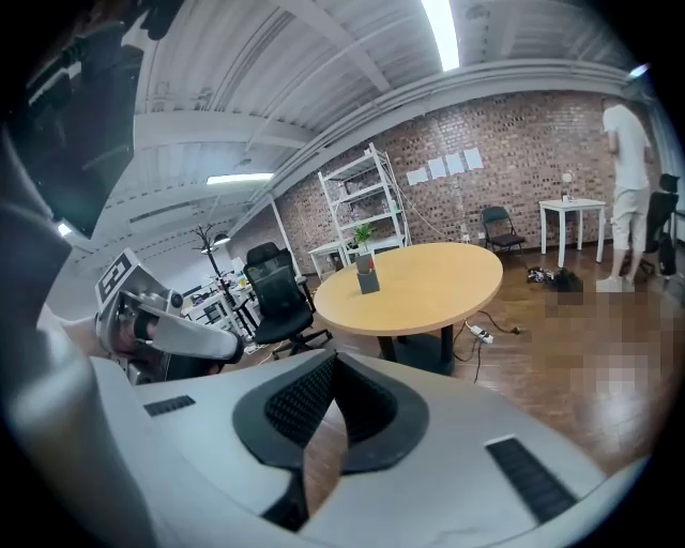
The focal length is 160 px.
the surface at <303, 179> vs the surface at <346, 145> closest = the surface at <346, 145>
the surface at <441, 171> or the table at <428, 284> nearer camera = the table at <428, 284>
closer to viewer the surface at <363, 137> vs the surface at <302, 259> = the surface at <363, 137>
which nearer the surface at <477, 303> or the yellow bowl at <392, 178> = no yellow bowl visible
